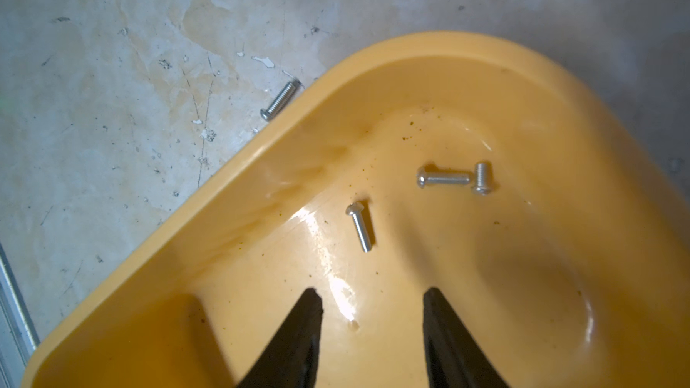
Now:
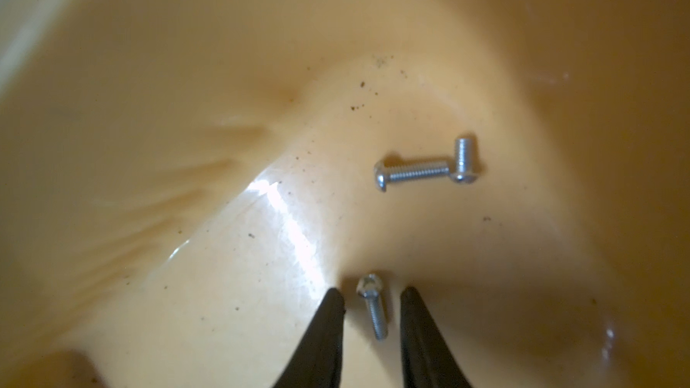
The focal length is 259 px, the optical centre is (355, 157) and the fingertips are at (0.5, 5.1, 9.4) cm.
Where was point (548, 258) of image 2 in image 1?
[543, 255]
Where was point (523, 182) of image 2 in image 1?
[526, 199]
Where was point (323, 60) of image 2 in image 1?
[390, 109]
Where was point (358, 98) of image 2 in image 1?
[408, 132]
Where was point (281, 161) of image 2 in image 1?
[353, 171]
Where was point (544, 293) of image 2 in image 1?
[540, 281]
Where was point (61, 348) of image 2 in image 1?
[187, 291]
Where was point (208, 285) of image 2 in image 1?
[292, 256]
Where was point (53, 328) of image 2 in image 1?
[184, 281]
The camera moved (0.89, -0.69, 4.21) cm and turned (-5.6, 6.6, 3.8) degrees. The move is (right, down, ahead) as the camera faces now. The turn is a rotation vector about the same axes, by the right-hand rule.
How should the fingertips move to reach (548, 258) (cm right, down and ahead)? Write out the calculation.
Same point in image 1: (543, 255)
Lens distortion: small
Without the rotation = (543, 255) rotated by (5.6, -6.6, -3.8) degrees = (501, 211)
Parallax in x = 501 - 548 = -47 px
Pixels from centre = 501 - 355 = 146 px
Depth = (focal length * move right - pixels from centre * move ahead) / parallax = (259 * 0.89 - 146 * 4.21) / (-47) = (230.51 - 614.66) / (-47) = -384.15 / (-47) = 8.2 cm
Right of the camera ≈ 6.1 cm
Down from the camera ≈ 3.0 cm
From the fingertips = (right, down, depth) - fingertips = (6.1, 3.0, 8.2) - (0.5, 5.1, 9.4) = (5.6, -2.1, -1.2) cm
If I closed now, would that point be between the fingertips? no
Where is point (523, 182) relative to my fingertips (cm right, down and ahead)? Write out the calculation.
Same point in image 1: (526, 199)
Lens distortion: small
Without the rotation = (526, 199) rotated by (5.6, -6.6, -3.8) degrees = (486, 162)
Parallax in x = 486 - 523 = -37 px
Pixels from centre = 486 - 355 = 131 px
Depth = (focal length * move right - pixels from centre * move ahead) / parallax = (259 * 0.89 - 131 * 4.21) / (-37) = (230.51 - 551.51) / (-37) = -321 / (-37) = 8.7 cm
Right of the camera = (x - centre x) * depth / focal length = (523 - 355) * 8.7 / 259 = 5.6 cm
Down from the camera = (y - centre y) * depth / focal length = (182 - 157) * 8.7 / 259 = 0.8 cm
From the fingertips = (right, down, depth) - fingertips = (5.6, 0.8, 8.7) - (0.5, 5.1, 9.4) = (5.1, -4.3, -0.7) cm
If I closed now, would that point be between the fingertips? no
